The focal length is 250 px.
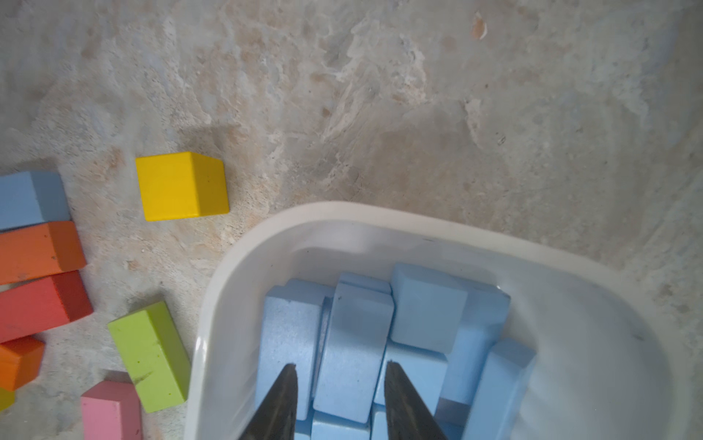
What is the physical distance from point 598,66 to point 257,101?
0.181 metres

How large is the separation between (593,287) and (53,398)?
333mm

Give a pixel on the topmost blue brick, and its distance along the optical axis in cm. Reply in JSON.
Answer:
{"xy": [353, 336], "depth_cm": 12.4}

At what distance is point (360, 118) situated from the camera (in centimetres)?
14.0

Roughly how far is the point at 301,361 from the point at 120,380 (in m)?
0.152

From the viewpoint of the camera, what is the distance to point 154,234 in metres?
0.161

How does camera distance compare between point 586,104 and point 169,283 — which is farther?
point 169,283

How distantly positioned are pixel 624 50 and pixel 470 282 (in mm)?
132

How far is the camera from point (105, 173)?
0.159 meters

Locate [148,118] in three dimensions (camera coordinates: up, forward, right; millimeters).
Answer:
(66, 151, -118)

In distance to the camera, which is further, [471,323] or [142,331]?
[142,331]

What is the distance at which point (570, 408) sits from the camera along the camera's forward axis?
0.112m

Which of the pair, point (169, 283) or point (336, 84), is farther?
point (169, 283)

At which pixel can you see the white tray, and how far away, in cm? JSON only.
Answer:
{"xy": [236, 266], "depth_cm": 8.7}

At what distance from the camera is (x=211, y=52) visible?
0.470 feet

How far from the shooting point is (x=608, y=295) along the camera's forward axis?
79 mm

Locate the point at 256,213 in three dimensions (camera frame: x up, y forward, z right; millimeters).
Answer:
(11, 153, -52)

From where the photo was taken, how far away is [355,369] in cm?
12.7

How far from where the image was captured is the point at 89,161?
0.158m
